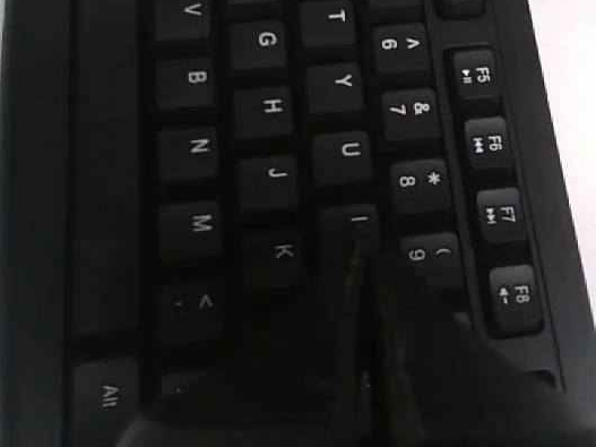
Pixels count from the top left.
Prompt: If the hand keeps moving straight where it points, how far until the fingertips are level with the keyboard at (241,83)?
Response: 44 millimetres ahead.

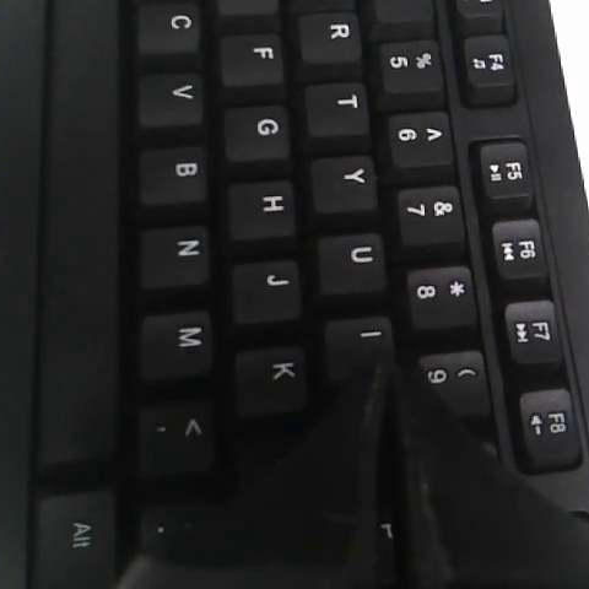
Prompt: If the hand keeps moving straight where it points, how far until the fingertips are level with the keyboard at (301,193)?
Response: 37 millimetres ahead.

